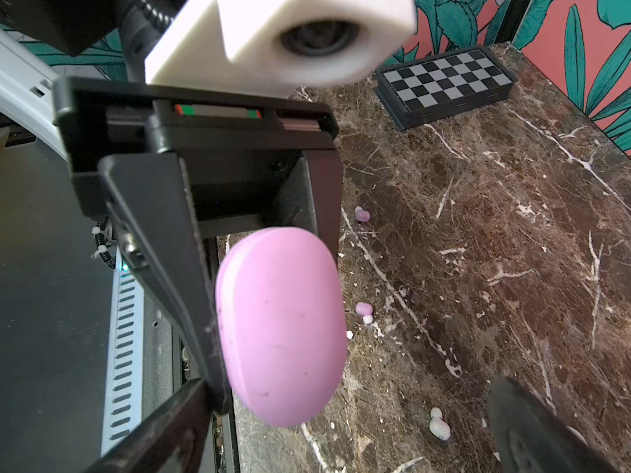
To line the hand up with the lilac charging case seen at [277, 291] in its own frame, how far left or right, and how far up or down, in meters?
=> Left 0.021 meters, up 0.030 meters.
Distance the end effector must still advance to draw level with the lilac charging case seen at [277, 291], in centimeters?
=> 1.1 centimeters.
